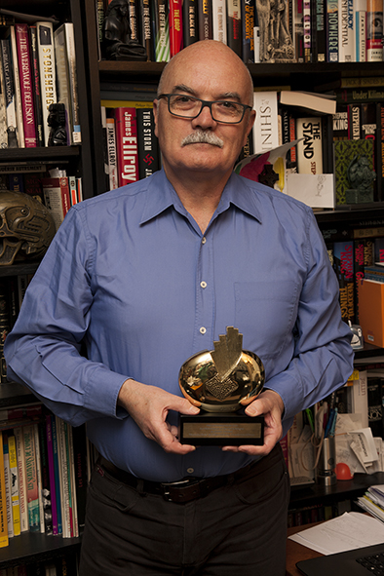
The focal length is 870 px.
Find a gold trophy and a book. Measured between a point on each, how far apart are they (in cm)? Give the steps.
Gold trophy: at (222, 394), depth ≈ 134.0 cm
Book: at (46, 71), depth ≈ 162.4 cm
Difference across the image ≈ 64.9 cm
Depth difference = 162.4 − 134.0 = 28.4 cm
Distance = √(difference across the image² + depth difference²) = √(64.9² + 28.4²) = 70.8 cm
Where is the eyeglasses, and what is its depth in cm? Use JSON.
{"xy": [198, 104], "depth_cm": 145.5}
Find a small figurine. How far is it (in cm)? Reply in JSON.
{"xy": [57, 126], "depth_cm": 162.5}
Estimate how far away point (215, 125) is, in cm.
144.5
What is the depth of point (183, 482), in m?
1.44
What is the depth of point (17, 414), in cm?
168.4
